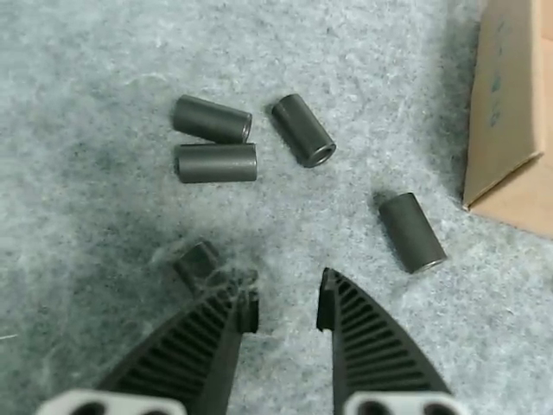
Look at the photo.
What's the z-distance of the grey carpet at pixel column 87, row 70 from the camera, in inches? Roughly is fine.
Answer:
I'd estimate 8 in.
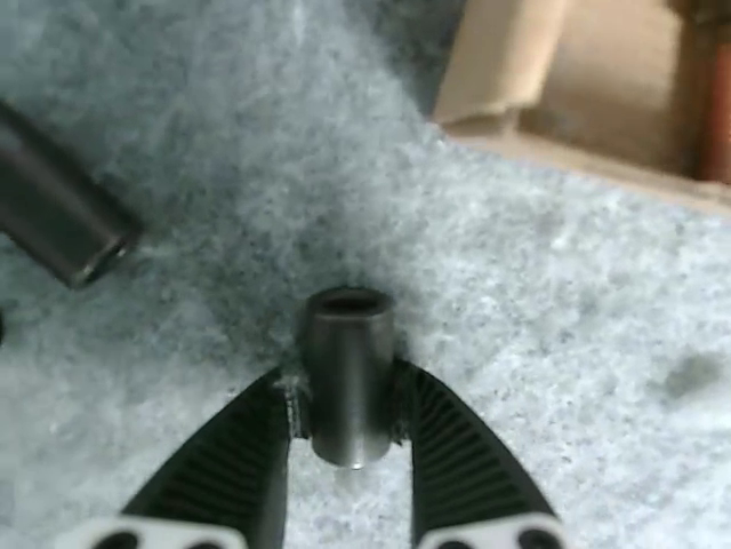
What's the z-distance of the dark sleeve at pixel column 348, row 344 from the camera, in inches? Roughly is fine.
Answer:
I'd estimate 4 in.
